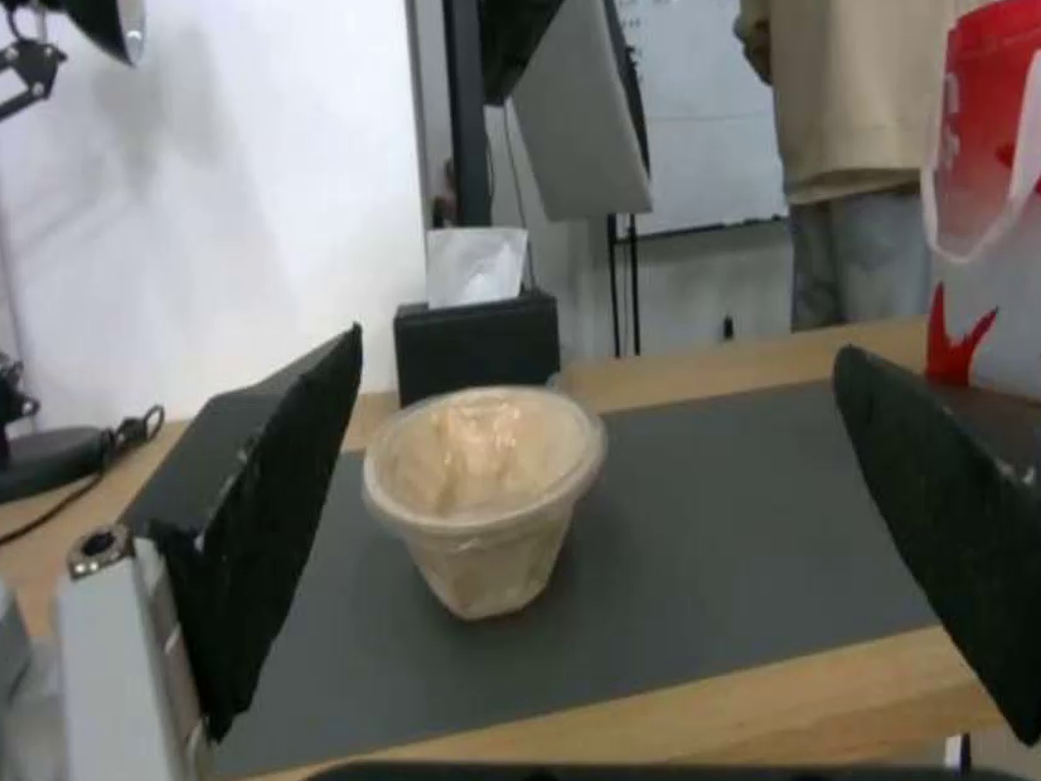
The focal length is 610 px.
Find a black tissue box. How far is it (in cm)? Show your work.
Location: (500, 343)
Edges: (396, 356), (558, 337)
Apparent span = sqrt((558 - 396)^2 + (356 - 337)^2) = 163 px
Physical span: about 19.9 cm
Distance from the camera = focal length * physical span / apparent span = 610 * 19.9 / 163 = 74.5 cm
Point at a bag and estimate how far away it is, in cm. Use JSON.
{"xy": [1039, 202], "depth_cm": 51.0}
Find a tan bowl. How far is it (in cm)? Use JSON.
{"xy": [475, 473], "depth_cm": 47.0}
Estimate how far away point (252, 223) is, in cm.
85.4
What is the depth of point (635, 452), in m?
0.583
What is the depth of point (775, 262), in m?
3.269
